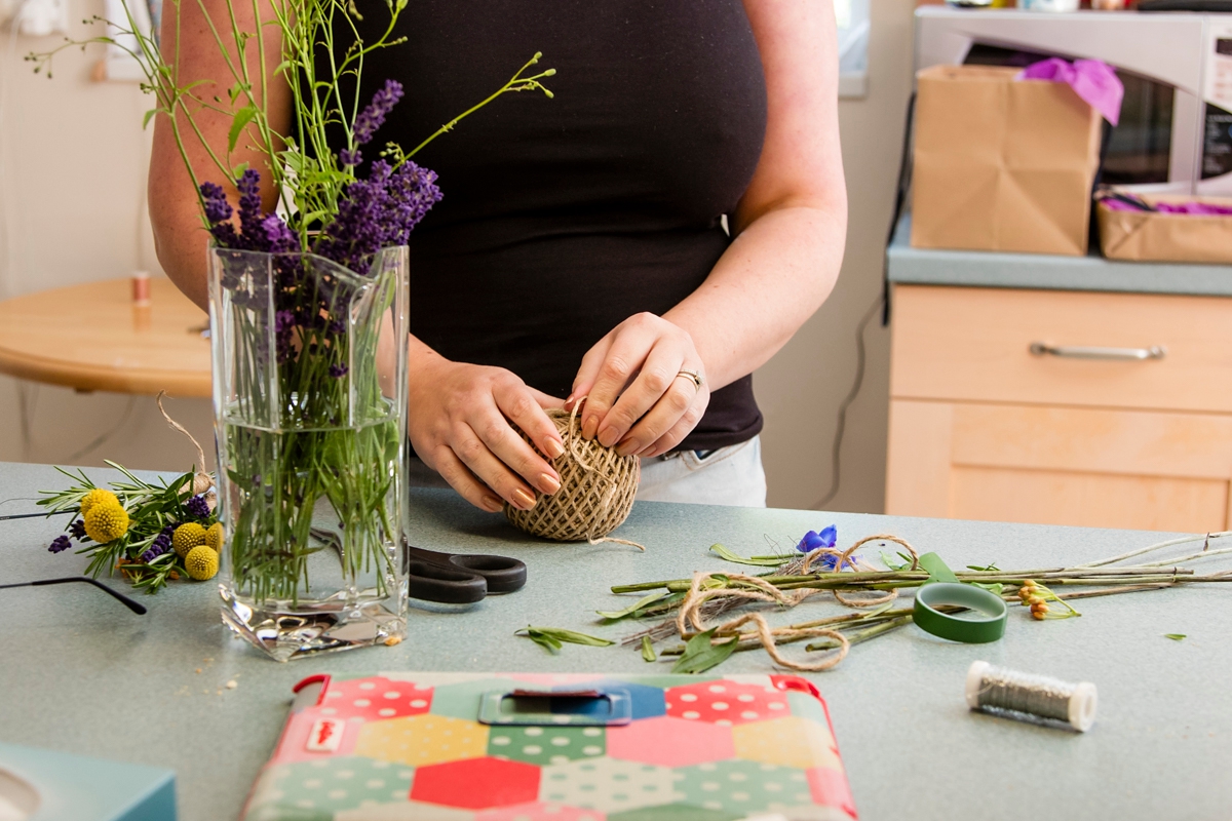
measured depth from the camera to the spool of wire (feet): 3.3
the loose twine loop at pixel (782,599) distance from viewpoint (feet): 3.7
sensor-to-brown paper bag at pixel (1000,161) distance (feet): 7.3
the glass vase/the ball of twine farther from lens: ball of twine
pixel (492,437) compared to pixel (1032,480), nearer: pixel (492,437)
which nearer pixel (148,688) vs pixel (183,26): pixel (148,688)
